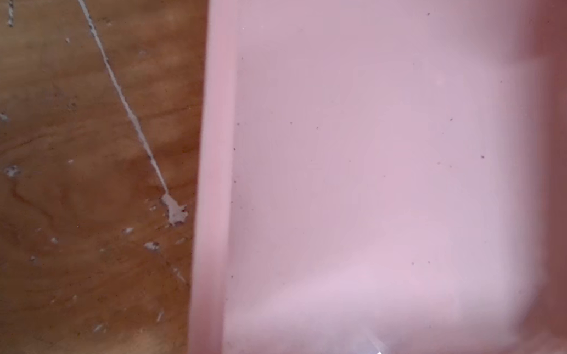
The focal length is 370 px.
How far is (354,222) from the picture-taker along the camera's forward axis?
0.534 feet

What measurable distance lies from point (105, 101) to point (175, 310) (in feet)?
0.262

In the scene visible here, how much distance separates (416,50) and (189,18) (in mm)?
104

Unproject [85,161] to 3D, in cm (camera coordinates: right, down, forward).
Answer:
(-7.4, -0.6, 13.2)

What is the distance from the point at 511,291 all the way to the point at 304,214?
0.368 ft

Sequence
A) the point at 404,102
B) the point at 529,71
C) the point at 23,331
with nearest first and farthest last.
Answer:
the point at 23,331 < the point at 404,102 < the point at 529,71

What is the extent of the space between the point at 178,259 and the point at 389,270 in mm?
92

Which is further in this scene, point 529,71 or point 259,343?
point 529,71

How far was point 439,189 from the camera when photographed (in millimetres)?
177

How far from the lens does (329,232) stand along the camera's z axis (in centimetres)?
15.9

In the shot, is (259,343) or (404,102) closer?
(259,343)

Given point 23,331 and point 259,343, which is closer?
point 23,331

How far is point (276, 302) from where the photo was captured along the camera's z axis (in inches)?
6.01

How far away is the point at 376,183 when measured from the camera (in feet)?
0.547

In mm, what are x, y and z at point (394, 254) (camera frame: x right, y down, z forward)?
(48, 32, 168)

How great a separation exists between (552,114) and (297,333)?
168 mm

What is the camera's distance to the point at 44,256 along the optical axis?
0.125 metres

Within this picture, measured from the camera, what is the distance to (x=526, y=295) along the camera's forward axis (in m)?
0.190

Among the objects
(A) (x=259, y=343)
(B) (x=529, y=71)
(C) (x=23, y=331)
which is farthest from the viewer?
(B) (x=529, y=71)

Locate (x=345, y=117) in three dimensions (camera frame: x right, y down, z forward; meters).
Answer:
(0.026, -0.024, 0.164)

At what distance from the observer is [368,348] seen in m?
0.163

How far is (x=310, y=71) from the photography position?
161 millimetres

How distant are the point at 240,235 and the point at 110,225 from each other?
0.165ft
